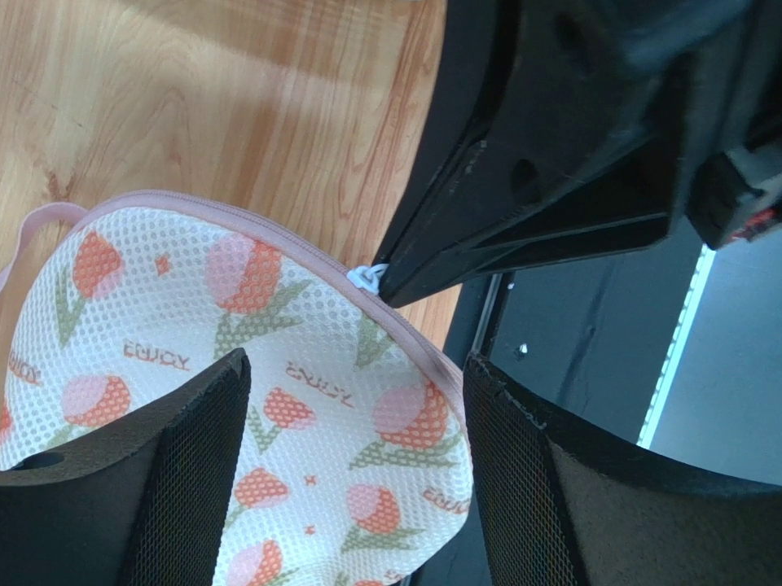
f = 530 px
How far must you still advance to be level with the bag at (293, 366), in cm?

0.7 centimetres.

For alignment with the bag at (293, 366), is a rightward move of the end effector required? (Y/N)

N.

